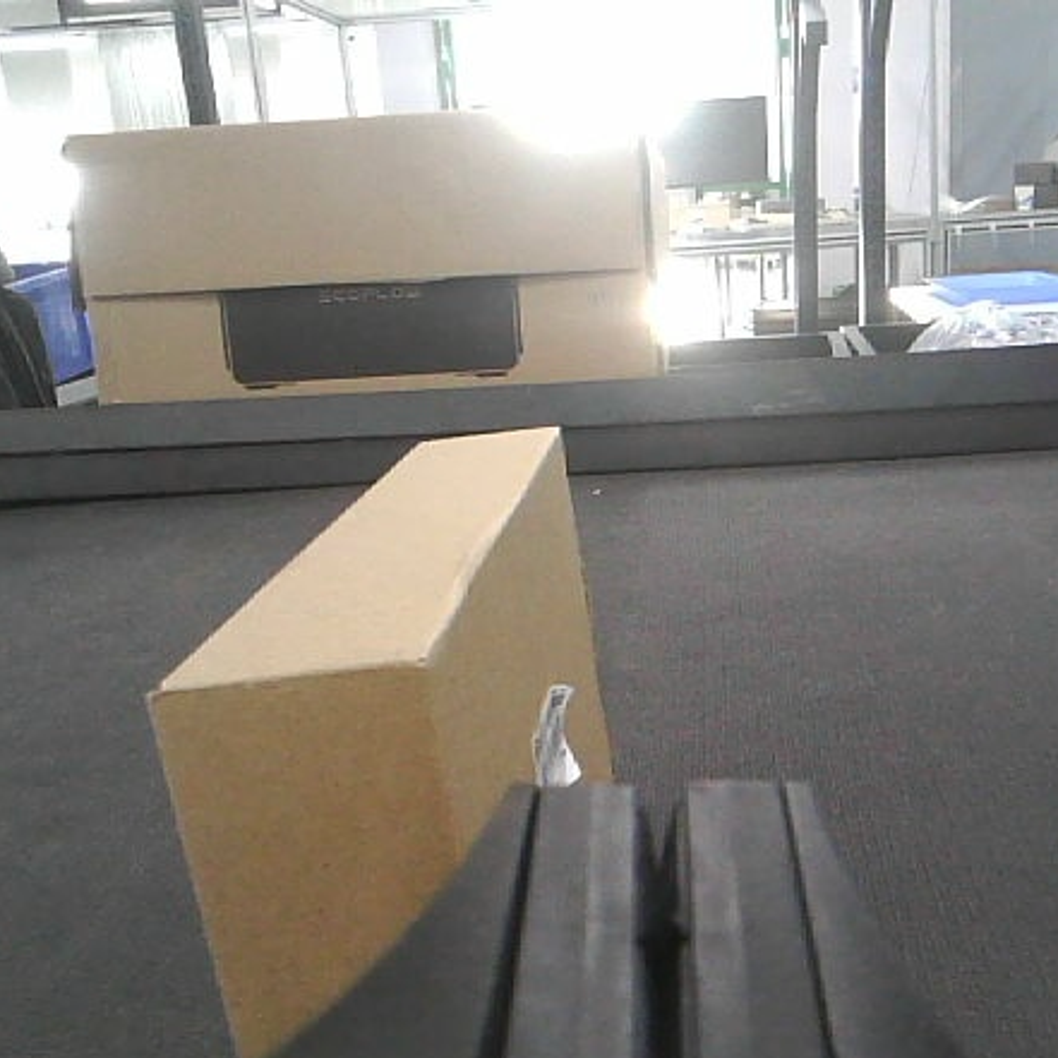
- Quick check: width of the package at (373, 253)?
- Something like 8.6 inches.
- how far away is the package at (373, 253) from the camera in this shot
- Somewhere near 38.5 inches.
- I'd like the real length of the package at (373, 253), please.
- It comes to about 19.1 inches.
